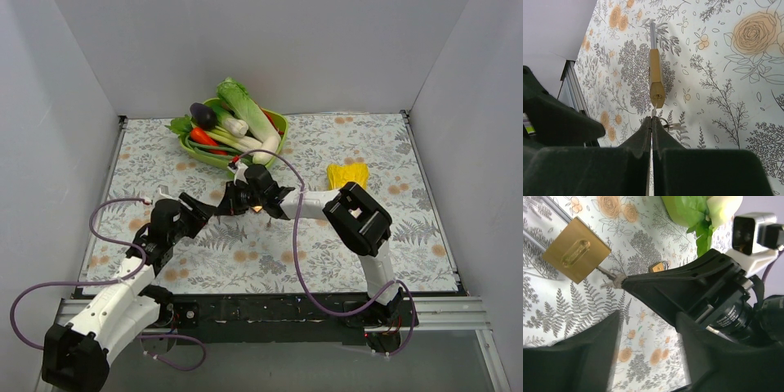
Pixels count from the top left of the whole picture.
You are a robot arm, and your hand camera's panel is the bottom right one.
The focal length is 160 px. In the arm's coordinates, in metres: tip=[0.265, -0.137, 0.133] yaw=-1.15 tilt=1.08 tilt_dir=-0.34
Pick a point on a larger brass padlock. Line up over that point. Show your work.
Larger brass padlock: at (575, 255)
Spot straight below the gripper: (583, 298)
Gap right in the image ~ -0.031 m
Gap up in the image ~ 0.055 m
Image right, in the arm's axes = (cos(yaw), sin(yaw)) = (cos(-1.15), sin(-1.15)) = (0.408, -0.913)
Image up, in the arm's axes = (-sin(yaw), cos(yaw)) = (0.913, 0.408)
Move = gap right * image right + gap up * image up = -0.031 * (0.408, -0.913) + 0.055 * (0.913, 0.408) = (0.038, 0.051) m
Goal = tip + move = (0.265, -0.137) + (0.038, 0.051) = (0.303, -0.086) m
Length of the move = sqrt(0.038**2 + 0.051**2) = 0.064 m
Lined up before moving (within 0.02 m)? 0.064 >= 0.02, so no
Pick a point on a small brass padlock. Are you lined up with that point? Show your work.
Small brass padlock: at (657, 267)
Spot straight below the gripper: (583, 298)
Gap right in the image ~ 0.150 m
Gap up in the image ~ 0.040 m
Image right, in the arm's axes = (cos(yaw), sin(yaw)) = (cos(-1.15), sin(-1.15)) = (0.408, -0.913)
Image up, in the arm's axes = (-sin(yaw), cos(yaw)) = (0.913, 0.408)
Move = gap right * image right + gap up * image up = 0.150 * (0.408, -0.913) + 0.040 * (0.913, 0.408) = (0.098, -0.121) m
Goal = tip + move = (0.265, -0.137) + (0.098, -0.121) = (0.363, -0.258) m
Length of the move = sqrt(0.098**2 + (-0.121)**2) = 0.156 m
Lined up (within 0.02 m)? 0.156 >= 0.02, so no
